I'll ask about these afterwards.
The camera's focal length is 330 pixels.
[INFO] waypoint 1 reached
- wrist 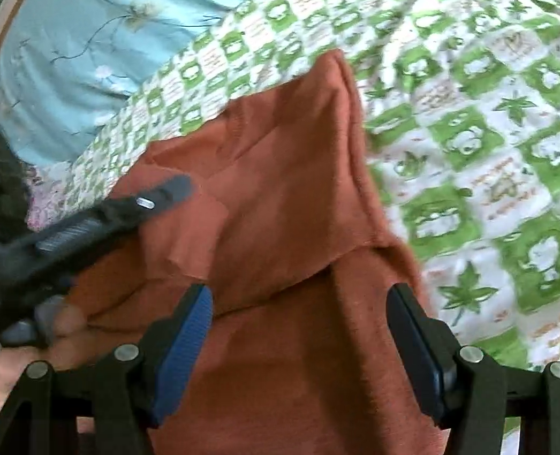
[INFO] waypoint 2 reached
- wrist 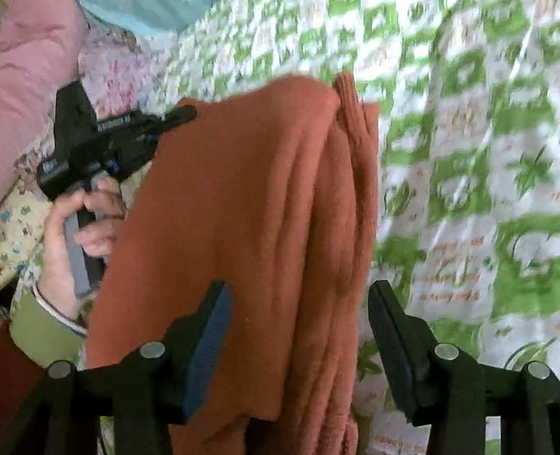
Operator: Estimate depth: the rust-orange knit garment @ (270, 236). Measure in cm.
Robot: Around 15.5 centimeters.
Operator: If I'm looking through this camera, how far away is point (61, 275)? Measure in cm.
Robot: Around 24.8 centimeters.
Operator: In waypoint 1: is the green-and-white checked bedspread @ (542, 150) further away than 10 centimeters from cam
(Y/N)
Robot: Y.
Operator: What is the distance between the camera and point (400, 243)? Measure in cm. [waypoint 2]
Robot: Around 17.2 centimeters.
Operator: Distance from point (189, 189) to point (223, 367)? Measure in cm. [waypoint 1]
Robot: Around 12.5 centimeters.
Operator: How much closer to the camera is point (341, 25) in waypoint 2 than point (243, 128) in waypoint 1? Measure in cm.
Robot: 7.1 centimeters.
